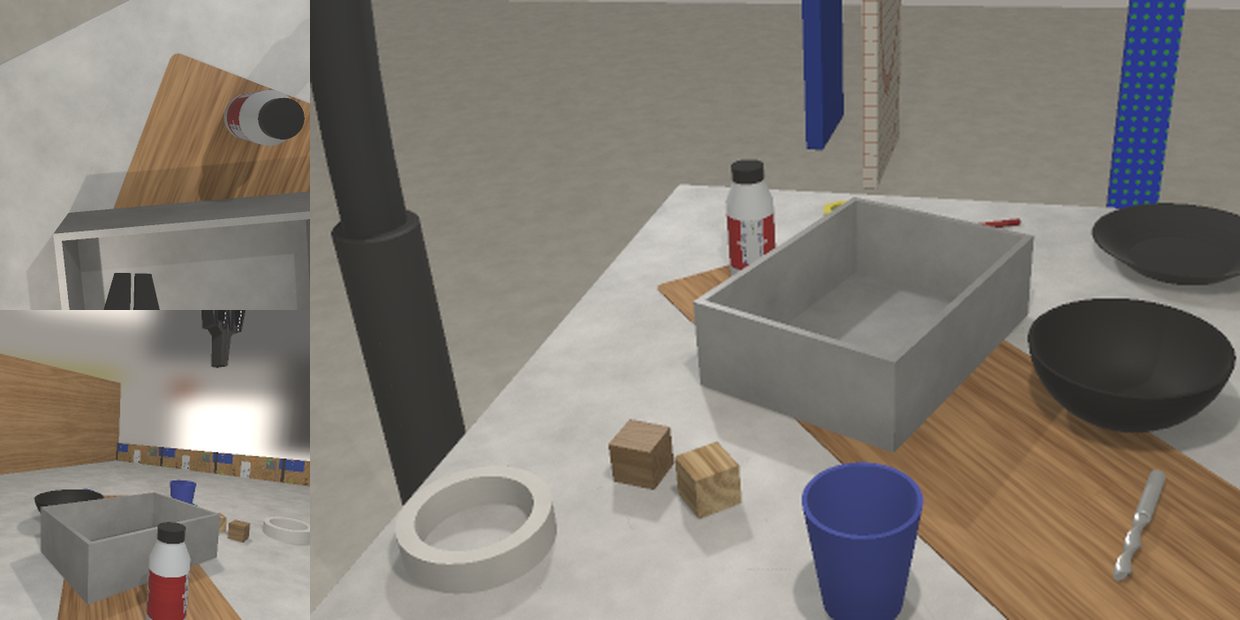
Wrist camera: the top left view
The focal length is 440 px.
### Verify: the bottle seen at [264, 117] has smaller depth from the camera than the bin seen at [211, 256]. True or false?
True

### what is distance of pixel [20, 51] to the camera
Roughly 114.5 cm

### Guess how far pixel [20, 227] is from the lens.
Roughly 44.0 cm

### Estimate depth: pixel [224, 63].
Roughly 43.0 cm

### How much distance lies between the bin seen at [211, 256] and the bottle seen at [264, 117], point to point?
Roughly 17.8 cm

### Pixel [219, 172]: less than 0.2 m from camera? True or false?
False

